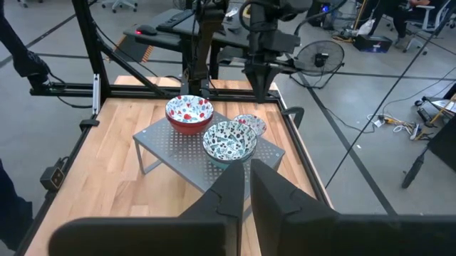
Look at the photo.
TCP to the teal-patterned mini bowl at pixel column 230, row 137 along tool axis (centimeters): 36.9
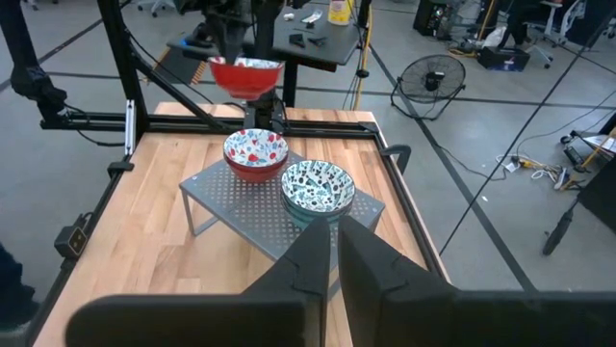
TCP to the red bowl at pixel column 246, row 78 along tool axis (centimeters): 41.2
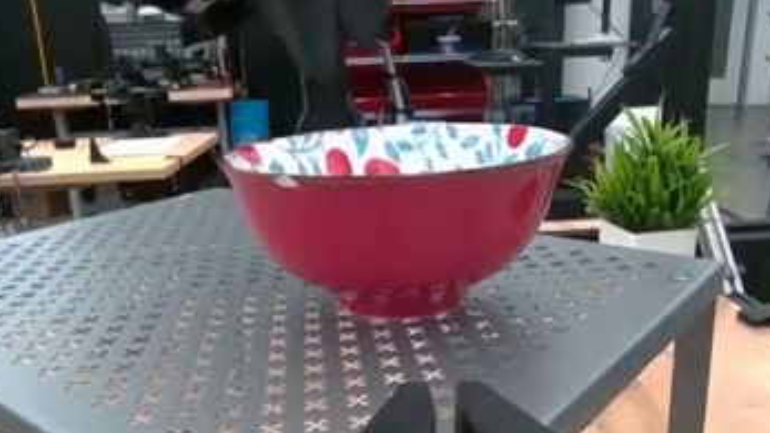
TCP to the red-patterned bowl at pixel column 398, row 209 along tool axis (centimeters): 10.4
